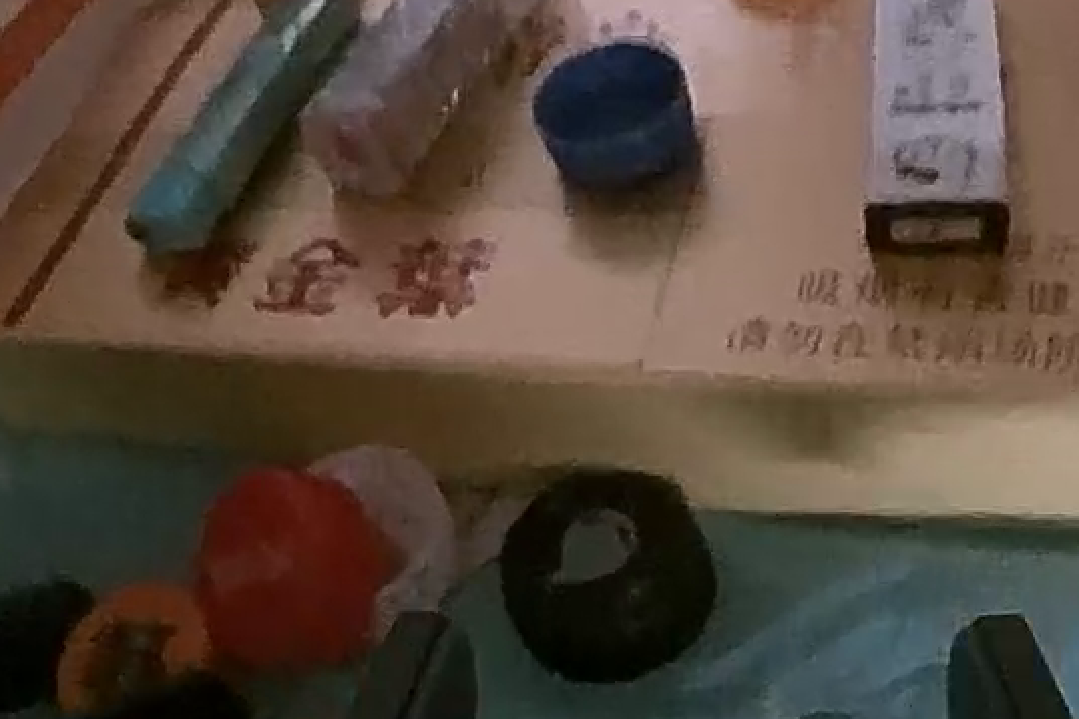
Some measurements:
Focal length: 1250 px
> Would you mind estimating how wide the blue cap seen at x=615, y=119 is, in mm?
Approximately 29mm.
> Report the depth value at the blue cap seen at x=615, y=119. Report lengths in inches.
Close to 9in.
